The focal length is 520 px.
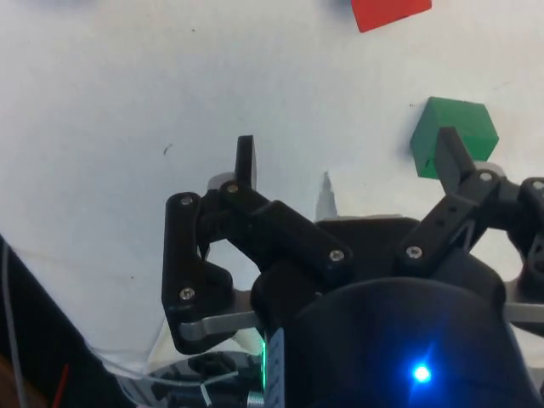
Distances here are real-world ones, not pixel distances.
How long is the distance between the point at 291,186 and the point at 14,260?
361mm

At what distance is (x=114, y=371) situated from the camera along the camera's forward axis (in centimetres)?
78.9

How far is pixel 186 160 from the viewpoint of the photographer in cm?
49.9

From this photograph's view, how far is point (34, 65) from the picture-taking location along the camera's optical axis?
0.433 m

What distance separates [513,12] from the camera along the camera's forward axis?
38.8cm

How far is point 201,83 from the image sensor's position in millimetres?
439

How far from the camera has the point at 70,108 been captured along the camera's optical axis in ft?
1.517

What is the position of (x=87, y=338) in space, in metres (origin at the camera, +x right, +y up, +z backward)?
(-0.265, -0.178, -0.741)

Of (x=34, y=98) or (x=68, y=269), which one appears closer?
(x=34, y=98)

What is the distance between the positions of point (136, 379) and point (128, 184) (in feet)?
1.303

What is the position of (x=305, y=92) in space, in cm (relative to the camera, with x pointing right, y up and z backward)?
(2.7, 10.3, -44.1)

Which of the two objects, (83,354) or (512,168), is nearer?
(512,168)

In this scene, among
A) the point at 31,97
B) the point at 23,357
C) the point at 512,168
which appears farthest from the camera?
the point at 23,357

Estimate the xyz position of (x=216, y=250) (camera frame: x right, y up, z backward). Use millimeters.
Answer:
(-66, -43, -595)

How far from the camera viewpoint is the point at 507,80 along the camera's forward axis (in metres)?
0.427

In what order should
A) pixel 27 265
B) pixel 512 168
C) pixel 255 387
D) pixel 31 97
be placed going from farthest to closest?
1. pixel 255 387
2. pixel 27 265
3. pixel 512 168
4. pixel 31 97

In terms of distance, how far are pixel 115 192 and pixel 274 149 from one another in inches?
6.89

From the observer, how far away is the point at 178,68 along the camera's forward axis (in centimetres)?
43.0

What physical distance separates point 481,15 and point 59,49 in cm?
33.1

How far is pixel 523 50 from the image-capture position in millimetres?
408

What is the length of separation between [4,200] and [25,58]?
18.4 centimetres

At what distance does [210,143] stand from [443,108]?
20.8 cm

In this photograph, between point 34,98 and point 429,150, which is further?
point 34,98
